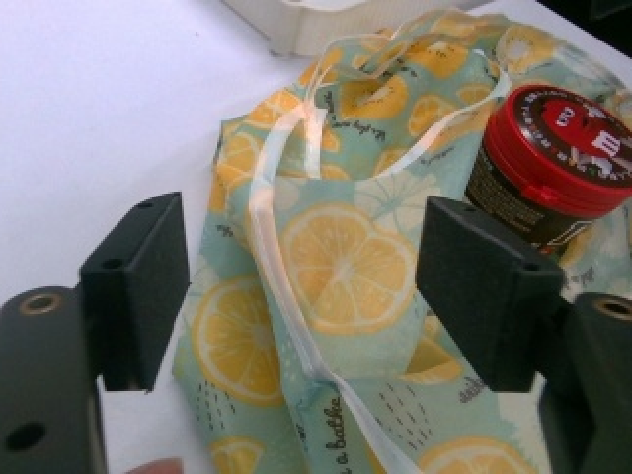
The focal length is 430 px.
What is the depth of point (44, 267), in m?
0.178
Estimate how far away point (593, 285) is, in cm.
18.9
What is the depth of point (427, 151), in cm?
19.5
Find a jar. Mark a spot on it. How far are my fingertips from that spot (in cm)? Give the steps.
Where the fingertips would meet: pixel (293, 218), depth ~ 10.8 cm
Jar: pixel (563, 164), depth ~ 16.4 cm
Ahead = object depth - fingertip depth = 16.4 - 10.8 = 5.6 cm
Right of the fingertips ~ 10.7 cm
Down from the fingertips ~ -2.3 cm
Straight-line distance = sqrt(ahead**2 + right**2 + down**2) = sqrt(5.6**2 + 10.7**2 + (-2.3)**2) = 12.3 cm
